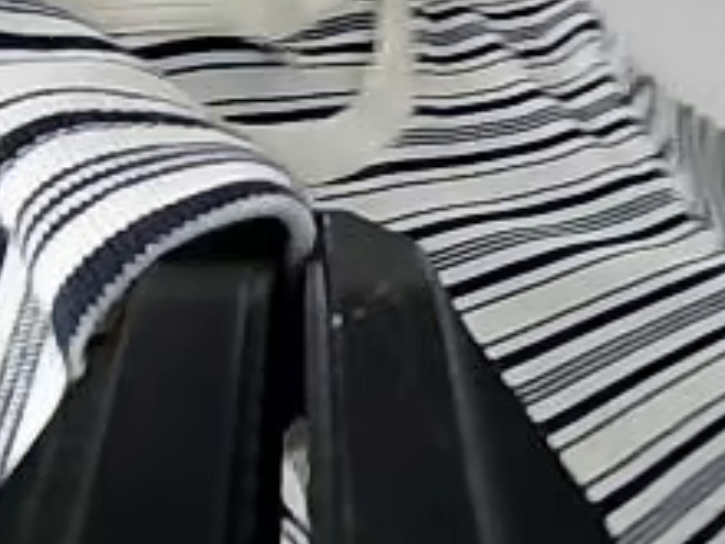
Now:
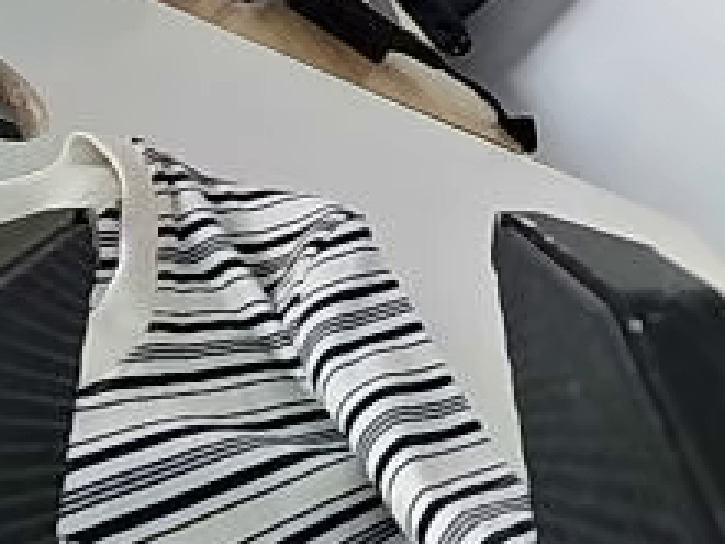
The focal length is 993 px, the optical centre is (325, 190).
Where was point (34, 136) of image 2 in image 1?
out of view
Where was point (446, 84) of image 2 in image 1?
out of view
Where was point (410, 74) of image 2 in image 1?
out of view
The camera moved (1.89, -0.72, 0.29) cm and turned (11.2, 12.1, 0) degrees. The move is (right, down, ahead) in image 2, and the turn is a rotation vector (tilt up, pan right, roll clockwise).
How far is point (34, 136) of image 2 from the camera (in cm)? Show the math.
Match in image 1: out of view, so can't triangulate
Depth by eye ~ 32.9 cm
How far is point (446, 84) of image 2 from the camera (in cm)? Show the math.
Match in image 1: out of view, so can't triangulate
Depth by eye ~ 75.8 cm
